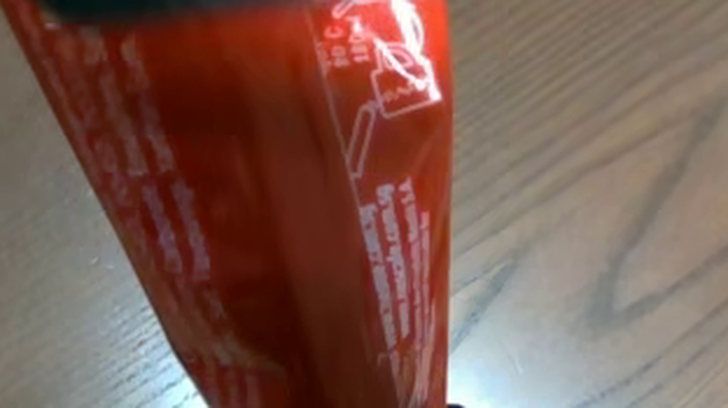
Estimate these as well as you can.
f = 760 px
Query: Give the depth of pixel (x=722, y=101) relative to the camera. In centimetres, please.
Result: 32.0 centimetres
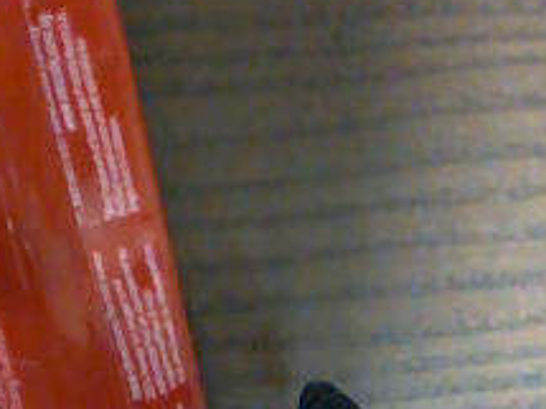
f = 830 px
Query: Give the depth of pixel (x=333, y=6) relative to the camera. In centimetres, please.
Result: 9.9 centimetres
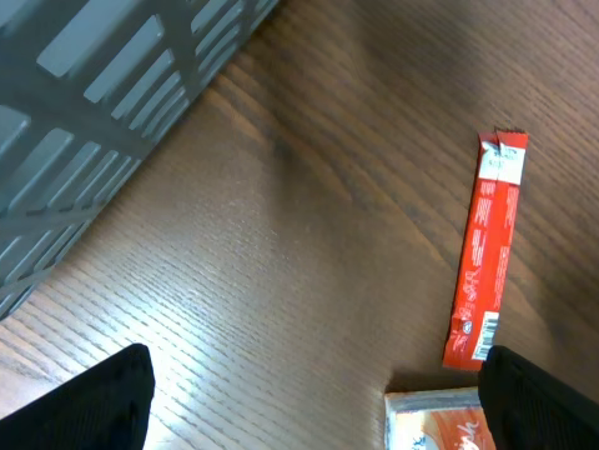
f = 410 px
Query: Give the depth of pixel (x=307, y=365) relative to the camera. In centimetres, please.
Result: 25.2 centimetres
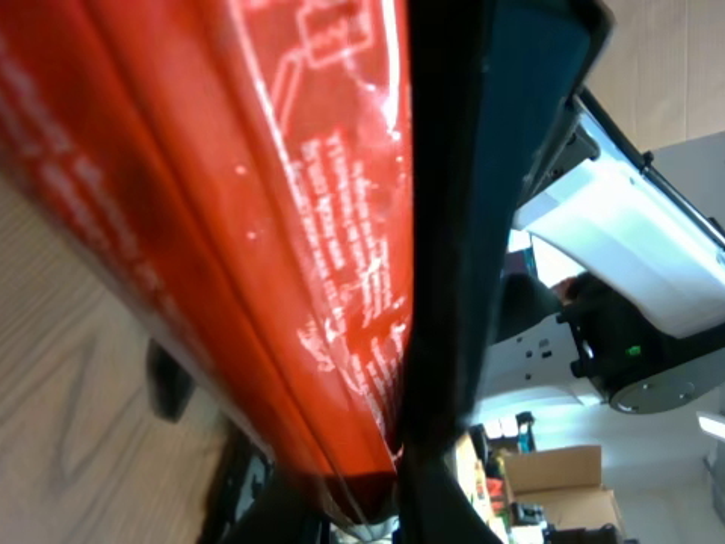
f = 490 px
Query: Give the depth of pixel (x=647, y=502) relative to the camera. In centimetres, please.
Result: 412.7 centimetres
